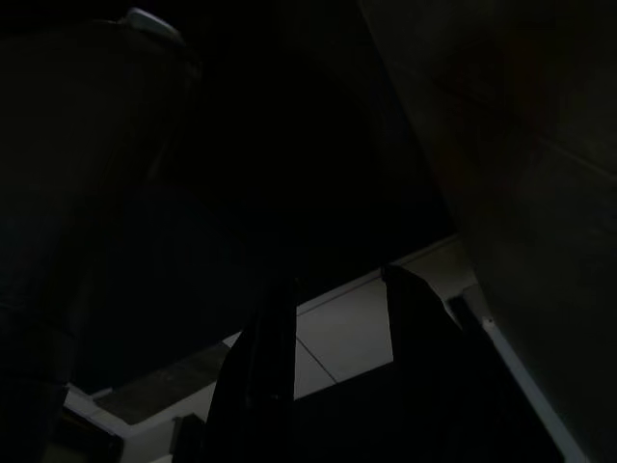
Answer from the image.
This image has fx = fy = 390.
Query: how far is it the spot at pixel [419, 257] to the spot at pixel [194, 389]
(in centimeters)
Result: 55.1 centimeters
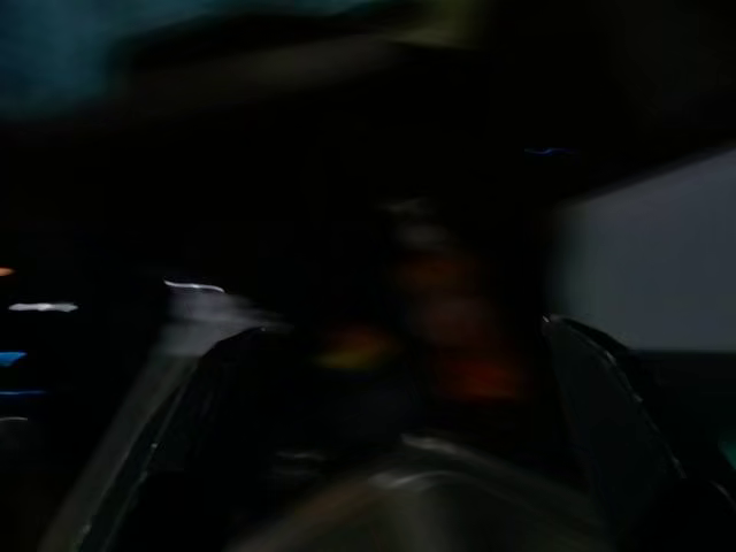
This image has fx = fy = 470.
Query: how far is it the spot at pixel [611, 352] to the spot at pixel [597, 336]
(in centimeters)
Result: 0.7 centimeters
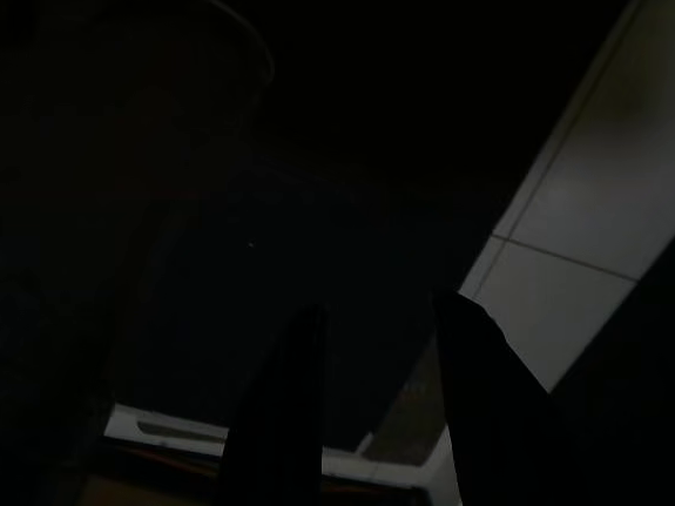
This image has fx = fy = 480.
Query: how far is it the spot at pixel [594, 202] to the spot at pixel [210, 442]
(in centimeters)
Result: 70.0 centimeters
